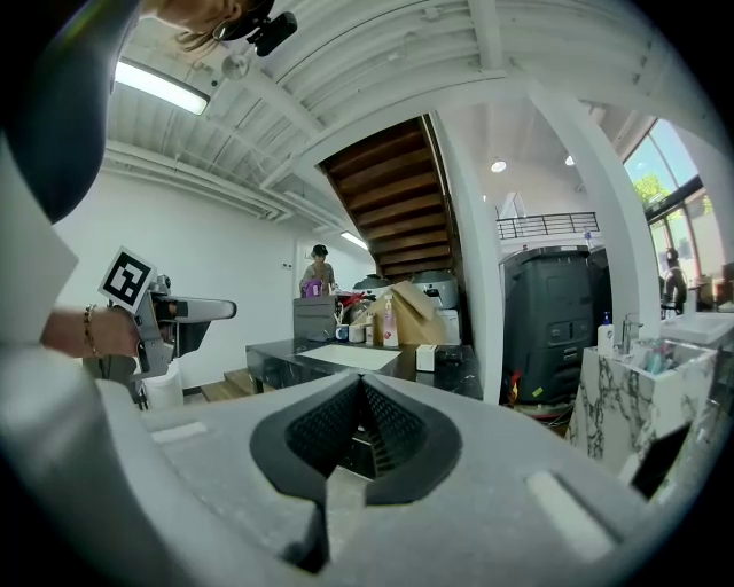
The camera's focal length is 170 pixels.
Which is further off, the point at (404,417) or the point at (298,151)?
The point at (298,151)
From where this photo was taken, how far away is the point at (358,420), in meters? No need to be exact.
Approximately 0.1 m
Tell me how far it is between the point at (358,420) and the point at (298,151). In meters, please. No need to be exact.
Approximately 2.2 m
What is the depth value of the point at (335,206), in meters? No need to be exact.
Approximately 2.8 m
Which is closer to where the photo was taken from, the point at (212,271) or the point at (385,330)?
The point at (385,330)
